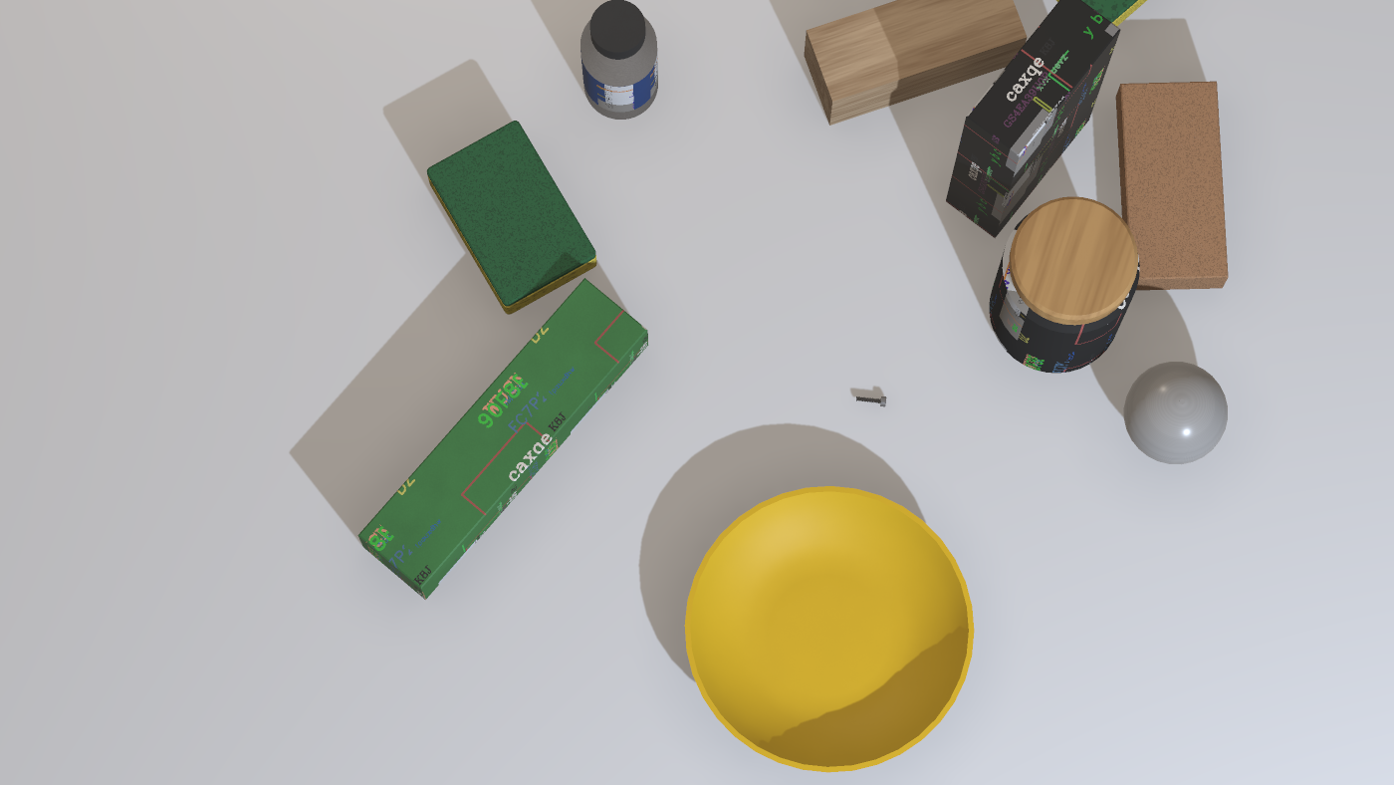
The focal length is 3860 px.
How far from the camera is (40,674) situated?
6.934 ft

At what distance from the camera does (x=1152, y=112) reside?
7.079ft

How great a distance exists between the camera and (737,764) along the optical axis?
2.103 metres

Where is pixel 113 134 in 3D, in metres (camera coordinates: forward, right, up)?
(2.181, -0.330, 0.145)

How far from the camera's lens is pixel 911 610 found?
211.6 centimetres

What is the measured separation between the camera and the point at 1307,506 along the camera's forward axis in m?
2.135

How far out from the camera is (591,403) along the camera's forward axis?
2133 mm

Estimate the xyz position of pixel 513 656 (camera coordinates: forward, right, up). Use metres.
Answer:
(2.116, -0.101, -0.145)

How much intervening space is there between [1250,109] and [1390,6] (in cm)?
10.2

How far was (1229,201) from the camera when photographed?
2.174 metres

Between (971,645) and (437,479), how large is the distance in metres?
0.303

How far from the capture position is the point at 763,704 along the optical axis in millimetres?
2102

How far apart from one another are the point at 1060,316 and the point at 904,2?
0.735ft

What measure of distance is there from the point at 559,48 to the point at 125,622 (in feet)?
1.329
